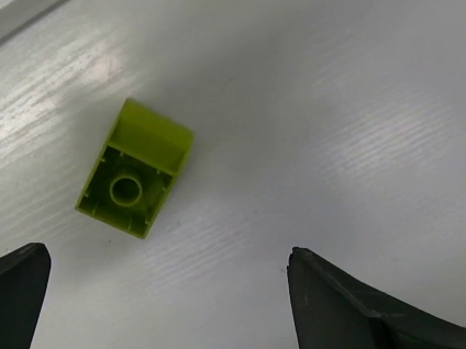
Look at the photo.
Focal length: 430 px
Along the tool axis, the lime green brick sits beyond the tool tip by 43 millimeters.
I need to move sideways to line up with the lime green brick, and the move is 10 millimeters left.
